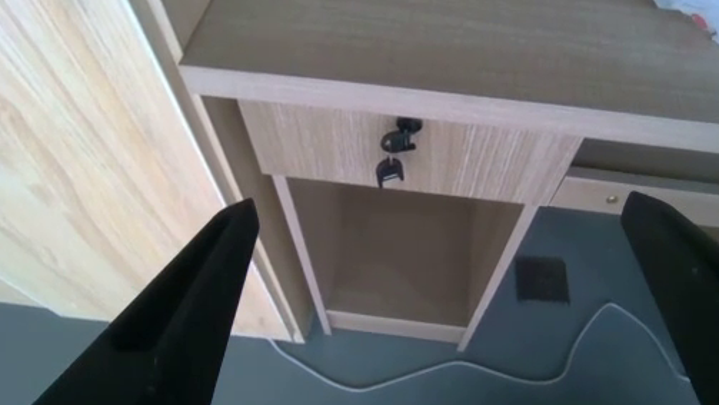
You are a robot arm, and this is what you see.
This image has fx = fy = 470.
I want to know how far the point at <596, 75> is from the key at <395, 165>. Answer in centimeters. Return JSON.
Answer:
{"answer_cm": 17.8}
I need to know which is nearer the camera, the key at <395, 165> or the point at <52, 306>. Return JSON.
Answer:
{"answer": "key at <395, 165>"}
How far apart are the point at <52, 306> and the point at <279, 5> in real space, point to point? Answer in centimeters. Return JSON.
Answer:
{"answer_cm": 78.0}
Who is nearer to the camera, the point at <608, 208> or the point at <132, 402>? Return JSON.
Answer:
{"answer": "point at <132, 402>"}
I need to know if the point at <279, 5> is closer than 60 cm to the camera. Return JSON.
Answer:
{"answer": true}
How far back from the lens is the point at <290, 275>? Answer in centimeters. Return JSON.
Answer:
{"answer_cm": 74.5}
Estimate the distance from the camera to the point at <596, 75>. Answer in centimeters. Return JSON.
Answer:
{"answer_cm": 35.6}
